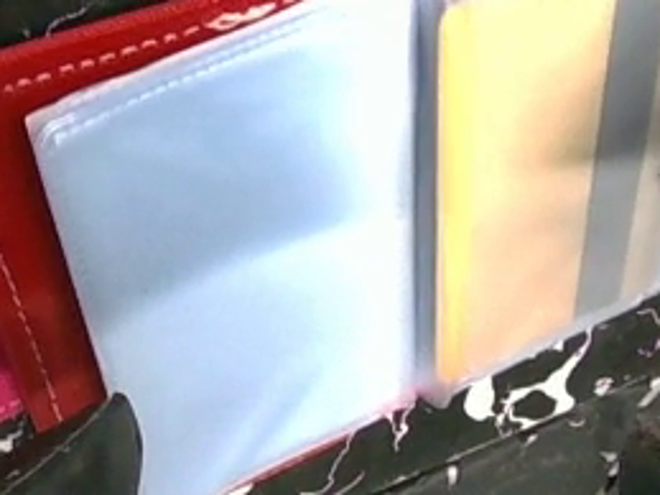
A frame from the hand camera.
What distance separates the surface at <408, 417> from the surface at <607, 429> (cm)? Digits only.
9
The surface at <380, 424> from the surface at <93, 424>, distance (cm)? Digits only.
10
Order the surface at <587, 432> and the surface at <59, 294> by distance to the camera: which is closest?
surface at <59, 294>
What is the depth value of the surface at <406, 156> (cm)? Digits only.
17
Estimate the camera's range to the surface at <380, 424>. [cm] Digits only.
22
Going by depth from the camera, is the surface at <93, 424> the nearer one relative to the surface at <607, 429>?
yes
